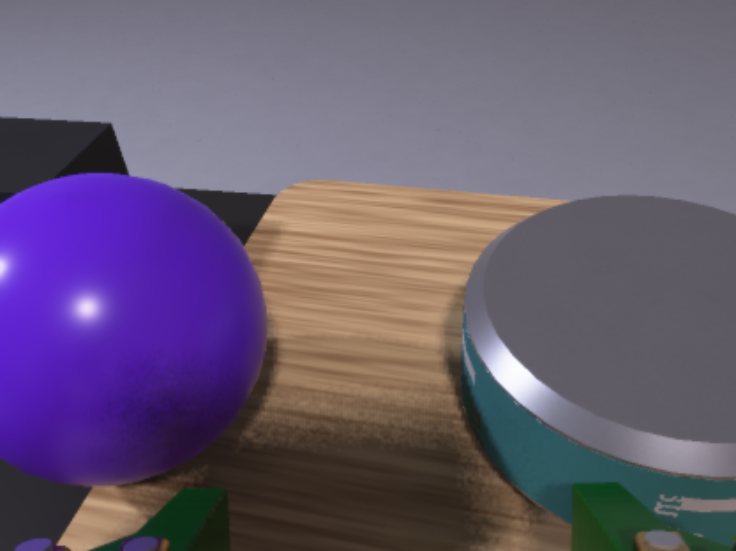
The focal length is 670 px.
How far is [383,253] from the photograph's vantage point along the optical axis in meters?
0.22

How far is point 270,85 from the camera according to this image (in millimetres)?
1938

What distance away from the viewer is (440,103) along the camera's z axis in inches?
70.46

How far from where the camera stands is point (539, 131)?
1641 mm

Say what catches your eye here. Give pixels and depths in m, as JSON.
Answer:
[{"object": "can", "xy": [666, 362], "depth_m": 0.128}, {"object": "ball", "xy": [97, 329], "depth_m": 0.116}]

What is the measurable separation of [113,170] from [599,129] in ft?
5.21

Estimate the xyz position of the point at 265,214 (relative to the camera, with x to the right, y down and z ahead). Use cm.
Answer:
(-3.6, -2.2, 23.7)

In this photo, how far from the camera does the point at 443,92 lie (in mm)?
1837

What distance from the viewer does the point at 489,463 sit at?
0.15 m

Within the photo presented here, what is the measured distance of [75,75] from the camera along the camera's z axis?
6.825 ft

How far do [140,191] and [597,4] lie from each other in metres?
2.49

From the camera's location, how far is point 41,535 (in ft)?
0.49

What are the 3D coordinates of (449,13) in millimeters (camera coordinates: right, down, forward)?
(281, -905, 2310)
